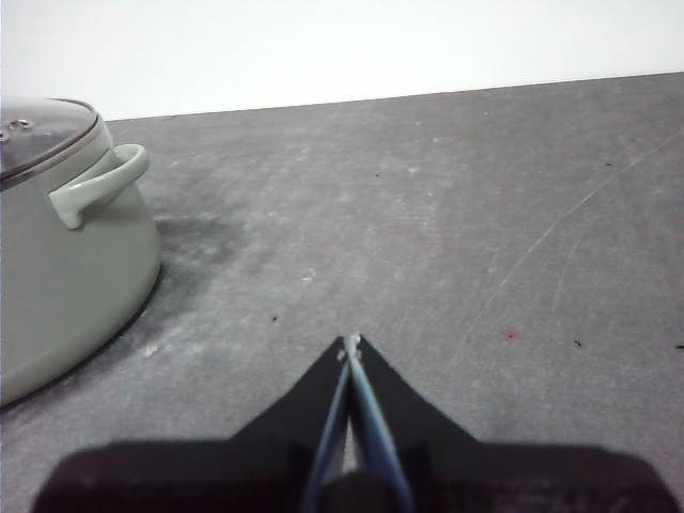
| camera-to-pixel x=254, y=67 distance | 78.6 centimetres |
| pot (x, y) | x=64, y=278 |
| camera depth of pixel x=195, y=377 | 30.5 centimetres |
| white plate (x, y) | not in frame |
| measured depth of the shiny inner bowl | shiny inner bowl not visible |
